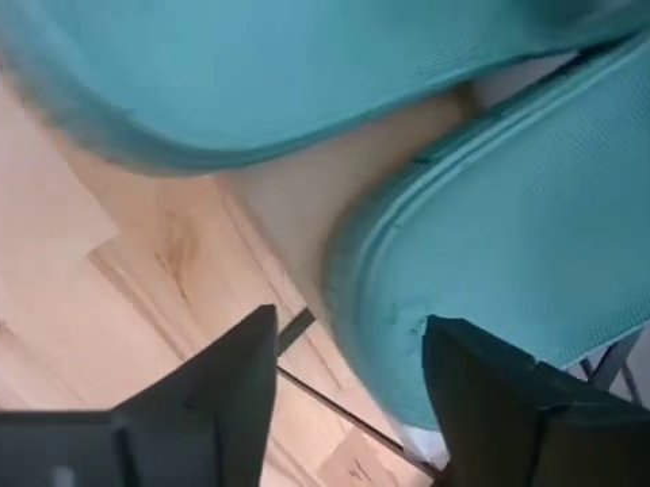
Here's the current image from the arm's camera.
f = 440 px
<question>Tell me: pixel (98,296) or pixel (634,225), which is nearer the camera?</question>
<answer>Pixel (634,225).</answer>
<question>Guess how far pixel (4,98) is from the lens. No need to be exact. Write numbers in words.</question>
<answer>Twenty centimetres.</answer>
<question>camera to pixel (306,464) distance pls
No need to be exact. Write numbers in words.</question>
<answer>Thirty centimetres.</answer>
<question>How far does pixel (207,184) lie from the point of view of this shot? No need to be exact. Write numbers in words.</question>
<answer>Twenty-five centimetres.</answer>
